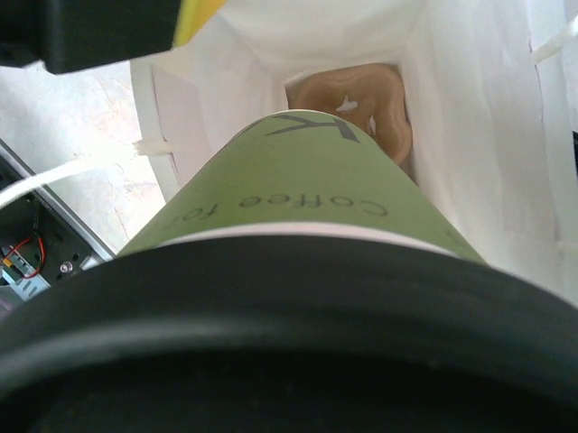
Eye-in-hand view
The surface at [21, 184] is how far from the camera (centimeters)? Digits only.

43.1

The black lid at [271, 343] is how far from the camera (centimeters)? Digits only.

3.8

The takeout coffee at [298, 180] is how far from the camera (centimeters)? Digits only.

6.5

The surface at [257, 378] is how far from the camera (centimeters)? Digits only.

3.9

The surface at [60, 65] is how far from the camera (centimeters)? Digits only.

10.0

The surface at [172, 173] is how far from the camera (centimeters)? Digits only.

15.5

